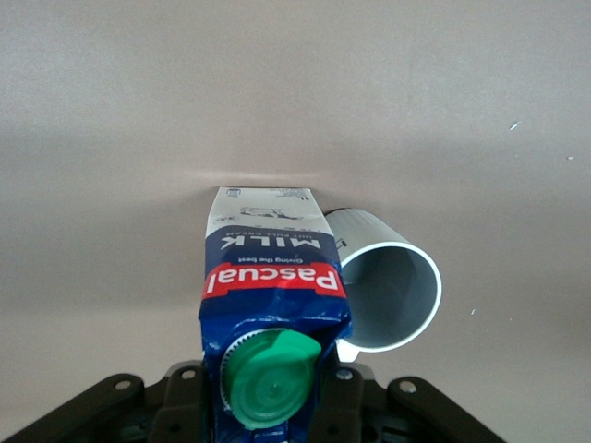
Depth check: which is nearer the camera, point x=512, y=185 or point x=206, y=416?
point x=206, y=416
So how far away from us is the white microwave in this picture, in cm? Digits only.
can't see any white microwave
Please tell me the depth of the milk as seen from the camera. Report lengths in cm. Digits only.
13.7
